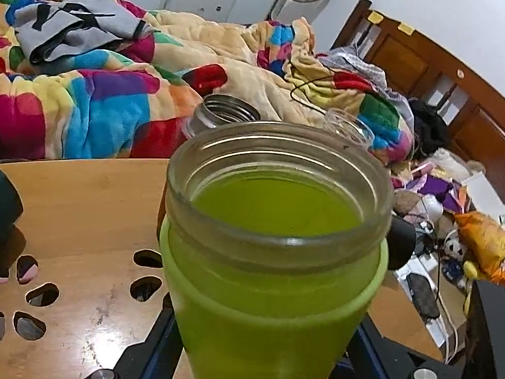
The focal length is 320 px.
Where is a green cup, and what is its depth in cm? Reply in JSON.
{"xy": [273, 293], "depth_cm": 6.5}
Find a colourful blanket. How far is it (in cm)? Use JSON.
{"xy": [47, 95], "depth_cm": 37.4}
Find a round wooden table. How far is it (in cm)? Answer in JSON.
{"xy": [68, 344], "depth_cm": 17.9}
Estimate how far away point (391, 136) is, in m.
0.817
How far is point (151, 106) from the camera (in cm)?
48.4
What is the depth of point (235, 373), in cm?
9.2
